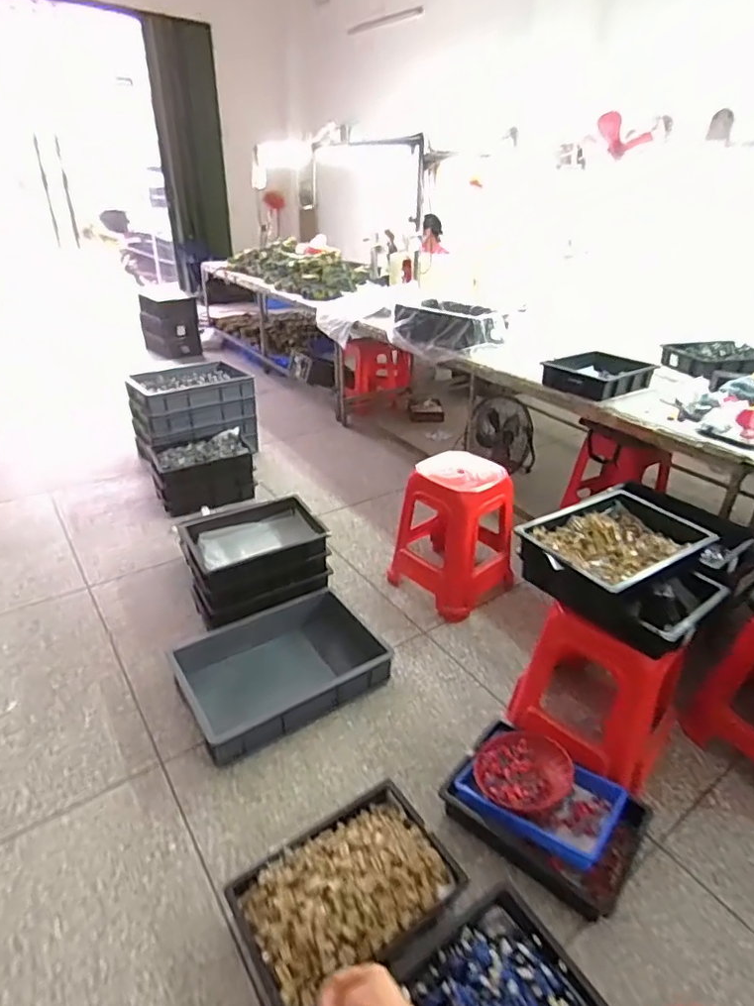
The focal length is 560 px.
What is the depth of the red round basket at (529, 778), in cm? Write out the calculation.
Edges: (472, 771), (574, 771)
Real size ≈ 26.0 cm
Size in the image = 574 - 472 = 102 px
Distance = focal length · real size / size in the image = 560 · 26.0 / 102 = 142.7 cm
